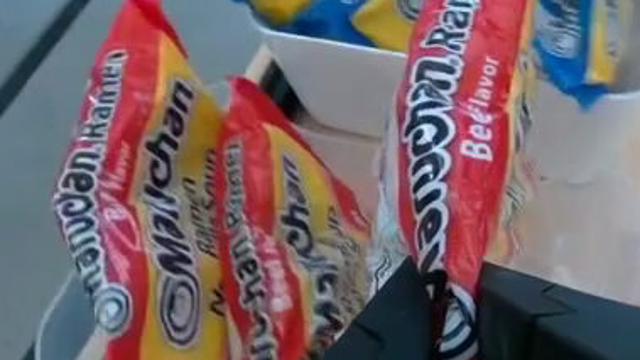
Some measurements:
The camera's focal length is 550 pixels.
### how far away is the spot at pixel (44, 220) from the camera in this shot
140.8 centimeters or so.

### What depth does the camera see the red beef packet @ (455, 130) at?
About 10.3 centimeters from the camera.

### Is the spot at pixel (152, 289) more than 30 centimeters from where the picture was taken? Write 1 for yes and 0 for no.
0

